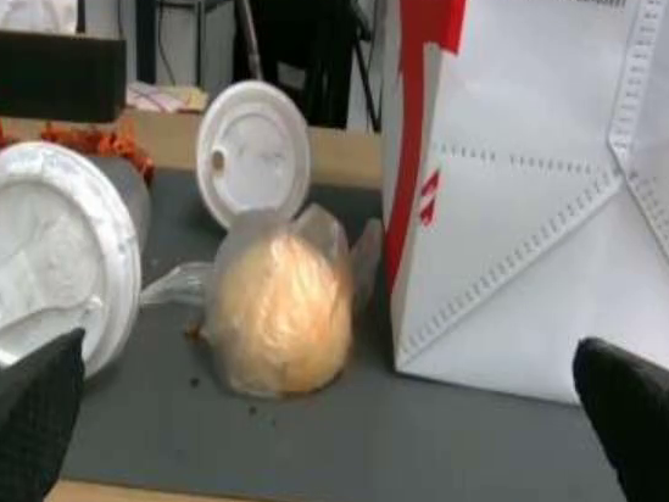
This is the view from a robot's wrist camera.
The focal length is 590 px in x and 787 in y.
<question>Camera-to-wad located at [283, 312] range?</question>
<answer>The camera is 29 centimeters from the wad located at [283, 312].</answer>
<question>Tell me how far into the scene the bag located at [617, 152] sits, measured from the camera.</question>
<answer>Around 29 centimeters.</answer>
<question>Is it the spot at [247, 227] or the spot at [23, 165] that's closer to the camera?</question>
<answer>Closer: the spot at [23, 165]</answer>
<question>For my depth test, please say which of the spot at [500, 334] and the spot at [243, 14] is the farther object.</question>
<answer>The spot at [243, 14] sits farther back.</answer>
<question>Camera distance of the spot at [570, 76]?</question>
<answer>Close to 28 centimeters.</answer>
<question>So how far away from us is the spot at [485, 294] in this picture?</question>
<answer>That's 31 centimeters.</answer>
